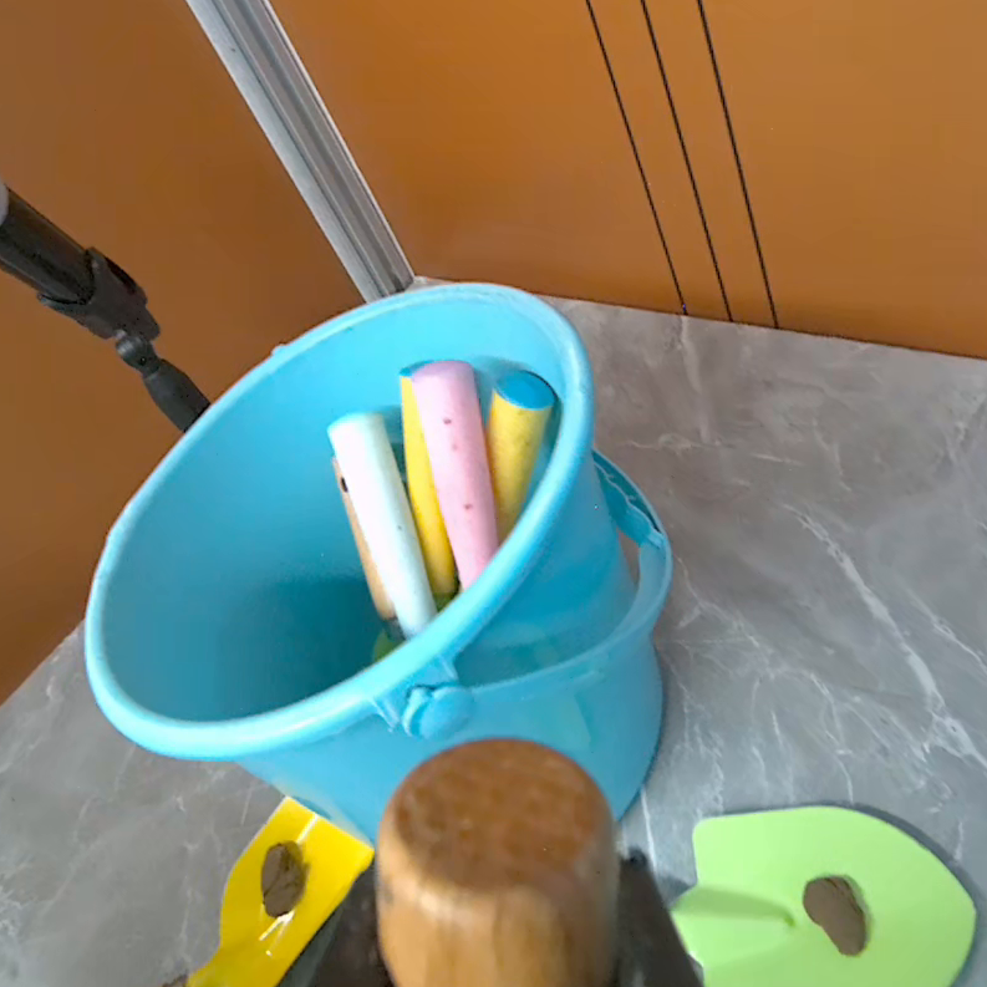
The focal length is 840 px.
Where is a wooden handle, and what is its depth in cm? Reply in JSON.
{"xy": [497, 844], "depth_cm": 6.8}
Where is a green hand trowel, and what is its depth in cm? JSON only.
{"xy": [820, 916], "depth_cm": 30.6}
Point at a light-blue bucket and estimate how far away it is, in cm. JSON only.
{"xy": [230, 616], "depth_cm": 37.2}
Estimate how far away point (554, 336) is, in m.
0.312
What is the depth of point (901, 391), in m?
0.463
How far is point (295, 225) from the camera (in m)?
0.775
